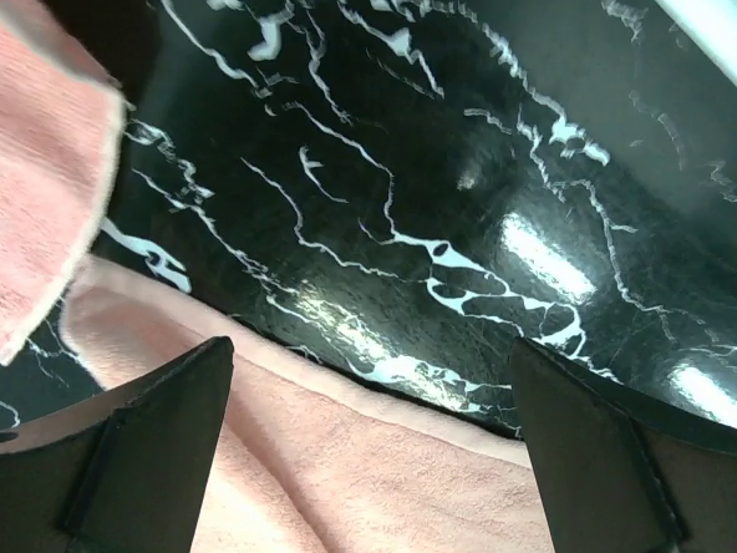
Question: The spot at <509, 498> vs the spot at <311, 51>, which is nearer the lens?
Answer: spot at <311, 51>

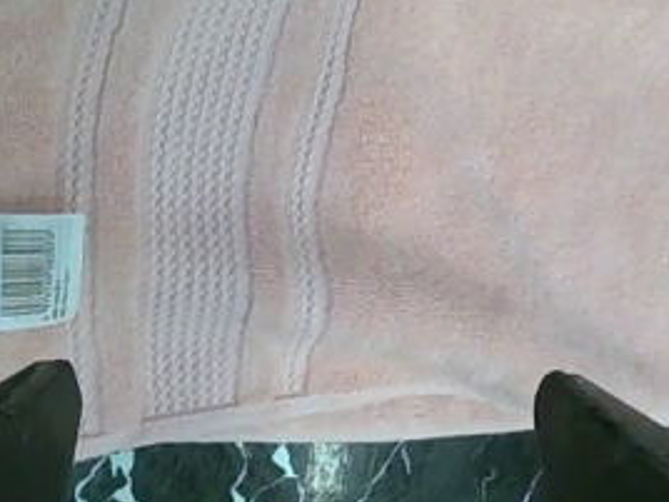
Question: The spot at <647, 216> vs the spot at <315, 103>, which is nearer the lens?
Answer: spot at <315, 103>

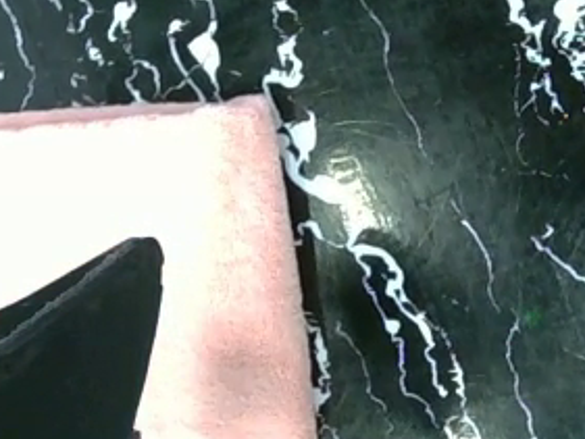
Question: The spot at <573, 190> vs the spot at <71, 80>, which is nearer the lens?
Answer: spot at <573, 190>

